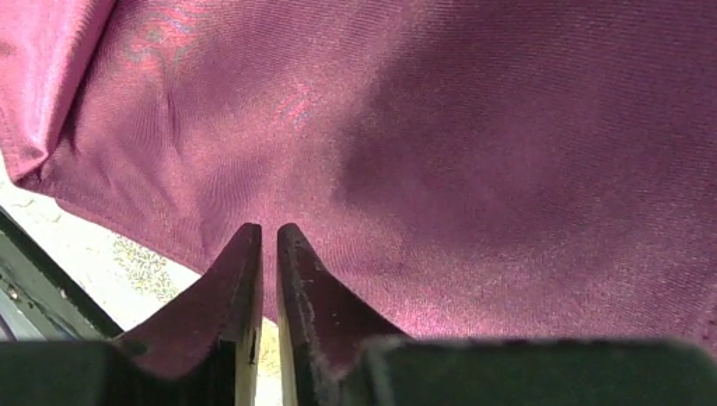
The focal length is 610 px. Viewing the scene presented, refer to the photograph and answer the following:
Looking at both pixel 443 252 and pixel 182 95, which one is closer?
pixel 443 252

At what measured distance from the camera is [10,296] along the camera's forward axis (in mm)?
463

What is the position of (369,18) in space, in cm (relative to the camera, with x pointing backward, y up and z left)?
(-11.3, 3.5, -0.2)

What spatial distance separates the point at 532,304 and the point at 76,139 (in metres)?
0.17

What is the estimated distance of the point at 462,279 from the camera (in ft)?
0.44

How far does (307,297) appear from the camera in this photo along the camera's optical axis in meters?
0.10

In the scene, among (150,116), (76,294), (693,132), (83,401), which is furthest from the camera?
(76,294)

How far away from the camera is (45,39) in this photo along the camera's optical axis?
18.6 cm

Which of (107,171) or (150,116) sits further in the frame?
(107,171)

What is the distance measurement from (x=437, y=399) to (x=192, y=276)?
209 millimetres

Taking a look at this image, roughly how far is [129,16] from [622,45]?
0.12 meters

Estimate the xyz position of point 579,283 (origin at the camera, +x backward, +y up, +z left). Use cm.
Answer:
(-11.8, -1.4, -3.9)

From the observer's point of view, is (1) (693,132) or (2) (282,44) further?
(2) (282,44)

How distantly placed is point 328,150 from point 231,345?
0.06 m

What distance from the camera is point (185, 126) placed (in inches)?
6.83

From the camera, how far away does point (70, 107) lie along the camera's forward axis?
21.0 cm

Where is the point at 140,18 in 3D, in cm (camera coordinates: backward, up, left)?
(-15.6, 5.0, 5.9)

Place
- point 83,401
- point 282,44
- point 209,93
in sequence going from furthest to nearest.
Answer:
point 209,93 > point 282,44 > point 83,401

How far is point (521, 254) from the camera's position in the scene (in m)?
0.12

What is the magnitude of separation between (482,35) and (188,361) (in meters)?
0.07

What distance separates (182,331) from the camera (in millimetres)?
81

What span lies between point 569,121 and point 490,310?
5.1 centimetres

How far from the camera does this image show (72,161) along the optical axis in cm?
23.0
